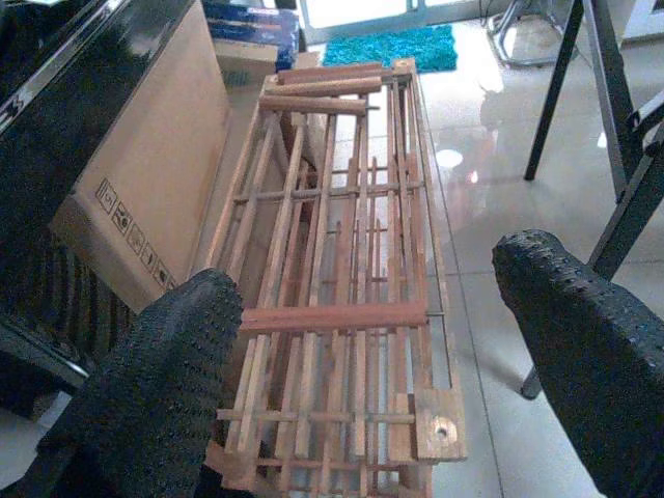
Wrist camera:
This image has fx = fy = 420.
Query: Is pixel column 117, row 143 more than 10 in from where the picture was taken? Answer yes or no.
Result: yes
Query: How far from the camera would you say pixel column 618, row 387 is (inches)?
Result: That's 2.4 in.
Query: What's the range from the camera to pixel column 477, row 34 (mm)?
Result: The camera is 1498 mm from pixel column 477, row 34.
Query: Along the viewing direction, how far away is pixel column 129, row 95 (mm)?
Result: I'd estimate 382 mm.
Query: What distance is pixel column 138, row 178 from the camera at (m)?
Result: 0.416 m or so.
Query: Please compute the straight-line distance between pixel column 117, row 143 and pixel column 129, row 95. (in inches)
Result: Approximately 1.7 in.
